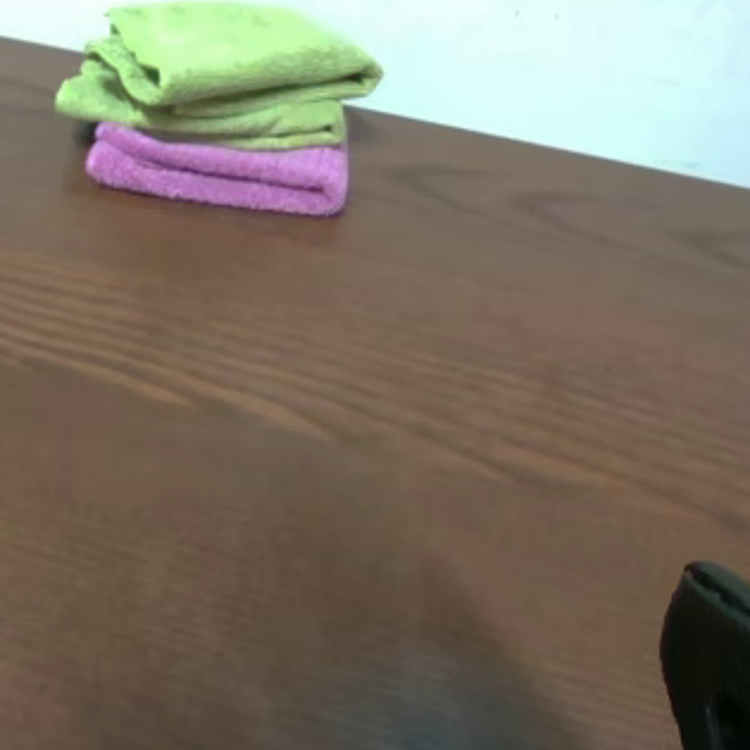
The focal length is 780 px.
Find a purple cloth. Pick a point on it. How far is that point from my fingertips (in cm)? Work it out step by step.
Where the fingertips would meet: at (298, 596), depth ≈ 9.5 cm
Purple cloth: at (291, 179), depth ≈ 45.4 cm
Forward = object depth - fingertip depth = 45.4 - 9.5 = 35.9 cm
Right of the fingertips ≈ -0.7 cm
Down from the fingertips ≈ -11.8 cm
Total distance = √(forward² + right² + down²) = √(35.9² + (-0.7)² + (-11.8)²) = 37.8 cm
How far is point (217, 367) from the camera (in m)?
0.350
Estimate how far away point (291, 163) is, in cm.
45.7
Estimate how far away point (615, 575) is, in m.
0.288
